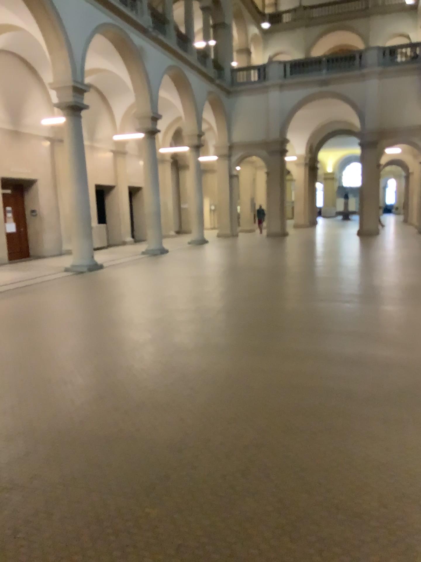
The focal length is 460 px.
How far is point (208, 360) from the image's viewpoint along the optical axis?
15.1ft

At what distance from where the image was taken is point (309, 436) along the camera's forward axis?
10.1 ft

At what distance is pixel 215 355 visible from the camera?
4.73 m

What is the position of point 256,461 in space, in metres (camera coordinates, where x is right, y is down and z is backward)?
(0.28, 1.13, -2.80)

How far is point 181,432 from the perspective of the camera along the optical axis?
3184mm

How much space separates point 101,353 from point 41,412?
4.35 ft

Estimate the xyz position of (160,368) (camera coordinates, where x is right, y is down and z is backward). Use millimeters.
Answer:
(-471, 894, -4406)

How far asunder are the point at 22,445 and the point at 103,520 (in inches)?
41.3

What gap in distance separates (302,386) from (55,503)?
7.20 feet

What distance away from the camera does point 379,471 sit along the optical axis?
8.70 feet

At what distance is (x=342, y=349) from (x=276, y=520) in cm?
278

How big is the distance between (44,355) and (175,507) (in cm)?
289

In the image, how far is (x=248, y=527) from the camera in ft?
7.38

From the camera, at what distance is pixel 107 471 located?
2.74m

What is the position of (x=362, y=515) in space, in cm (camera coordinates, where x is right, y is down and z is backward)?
(75, 119, -229)

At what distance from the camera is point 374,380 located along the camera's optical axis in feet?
13.1

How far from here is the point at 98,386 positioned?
13.3 feet
